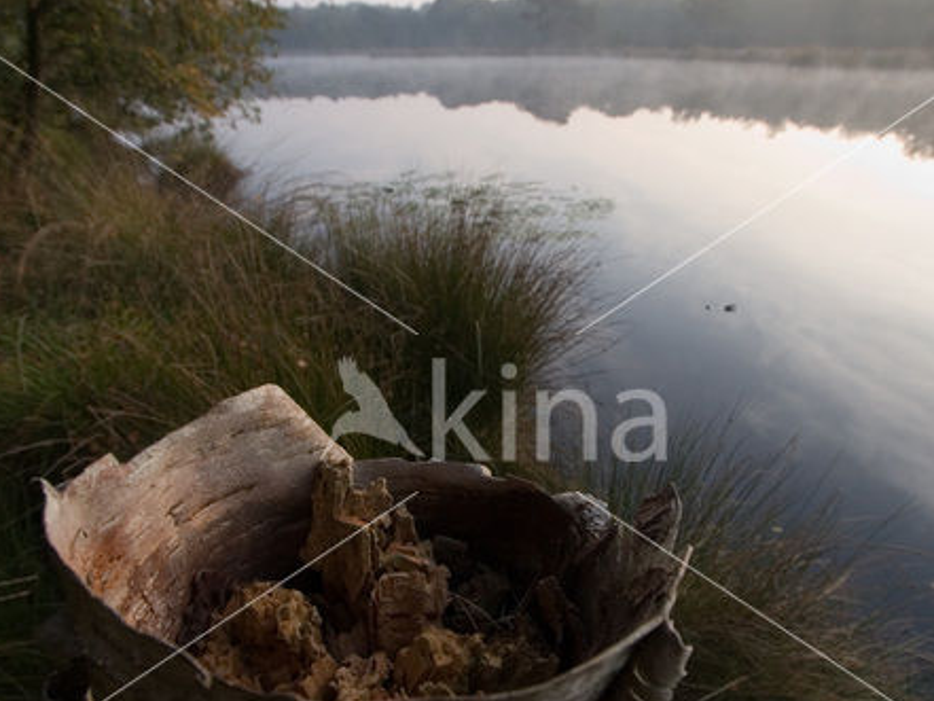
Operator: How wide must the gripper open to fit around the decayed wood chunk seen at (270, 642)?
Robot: ~5.0 centimetres
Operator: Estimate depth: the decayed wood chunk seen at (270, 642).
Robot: ~32.7 centimetres
